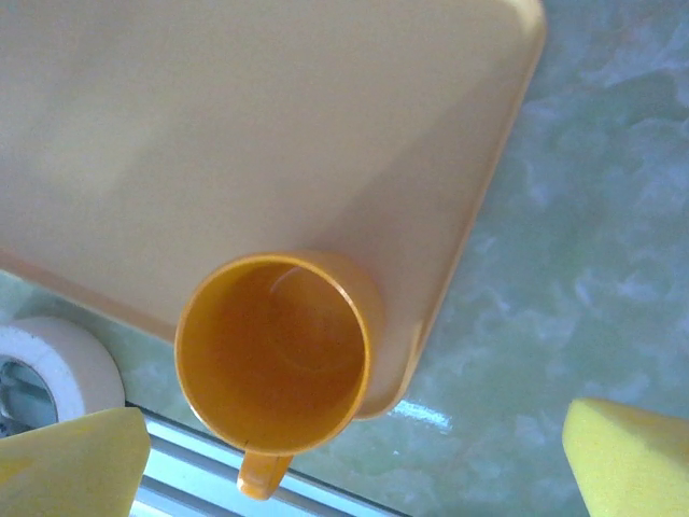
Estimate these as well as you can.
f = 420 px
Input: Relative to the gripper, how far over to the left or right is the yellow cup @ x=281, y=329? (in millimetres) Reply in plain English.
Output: About 42 mm left.
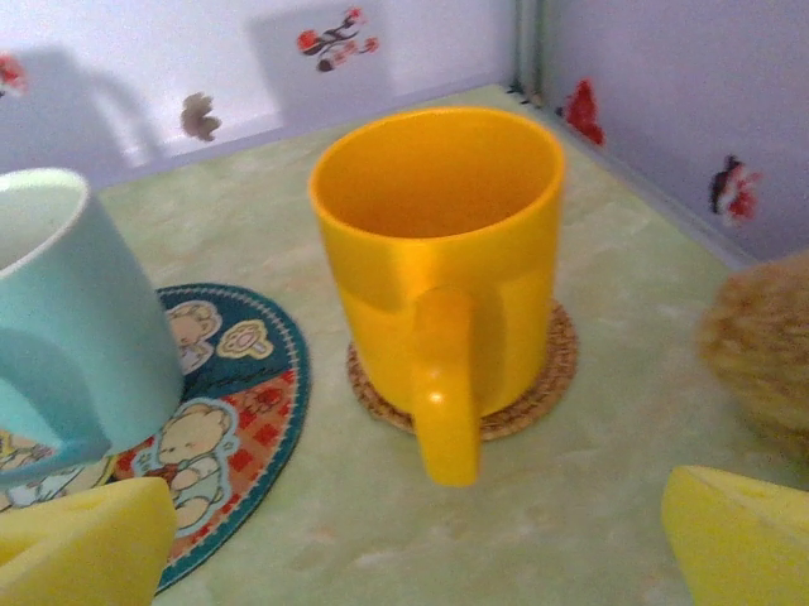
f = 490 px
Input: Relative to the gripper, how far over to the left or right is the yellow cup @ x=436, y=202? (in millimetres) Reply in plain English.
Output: About 10 mm right.
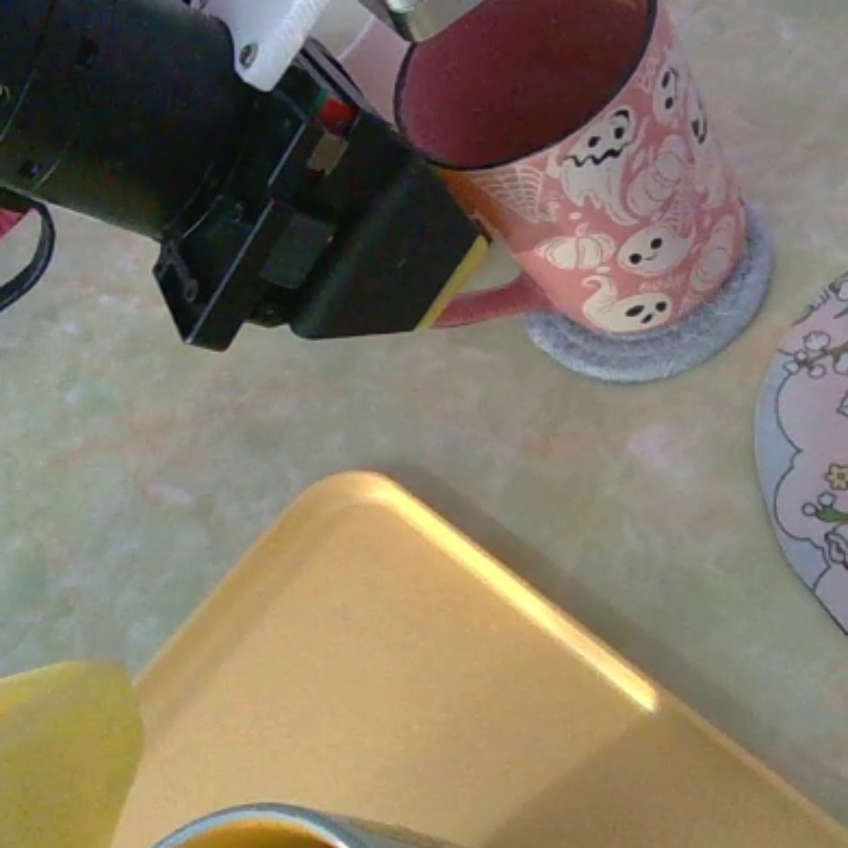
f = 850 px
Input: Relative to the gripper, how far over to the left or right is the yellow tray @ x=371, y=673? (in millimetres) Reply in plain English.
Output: About 60 mm left.
